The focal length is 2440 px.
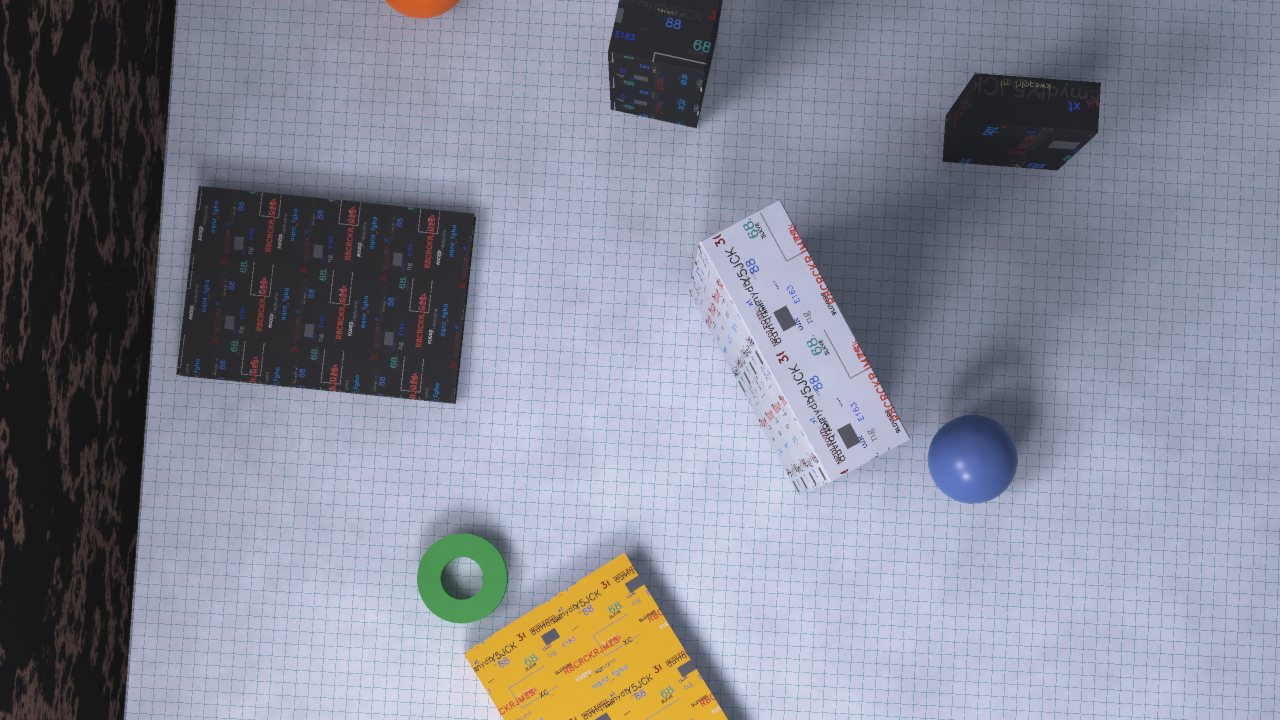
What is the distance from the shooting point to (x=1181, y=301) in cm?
186.2

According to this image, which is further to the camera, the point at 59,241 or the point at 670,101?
the point at 59,241

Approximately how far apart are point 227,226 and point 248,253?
26 millimetres

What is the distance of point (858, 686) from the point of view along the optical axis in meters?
1.837

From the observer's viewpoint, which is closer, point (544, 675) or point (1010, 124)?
point (1010, 124)

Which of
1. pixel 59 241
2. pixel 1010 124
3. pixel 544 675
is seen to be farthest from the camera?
pixel 59 241

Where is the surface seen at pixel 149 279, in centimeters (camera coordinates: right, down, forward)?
(-51.9, -8.5, 257.8)

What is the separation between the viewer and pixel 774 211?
1.568 m

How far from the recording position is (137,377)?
2.544 metres

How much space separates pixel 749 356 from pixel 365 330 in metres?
0.343

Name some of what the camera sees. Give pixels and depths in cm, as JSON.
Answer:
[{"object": "book", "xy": [326, 294], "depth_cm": 184.4}, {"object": "ball", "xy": [972, 459], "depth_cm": 178.5}]

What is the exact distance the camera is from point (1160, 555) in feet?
6.056

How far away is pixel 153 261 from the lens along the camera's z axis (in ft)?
8.508

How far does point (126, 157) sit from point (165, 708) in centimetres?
77.4

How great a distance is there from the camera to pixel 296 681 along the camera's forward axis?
1.837 metres

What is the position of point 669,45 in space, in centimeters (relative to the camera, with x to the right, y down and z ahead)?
(2.0, -21.5, 166.2)

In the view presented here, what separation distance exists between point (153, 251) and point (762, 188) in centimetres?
94.6

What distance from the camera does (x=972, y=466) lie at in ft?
5.858
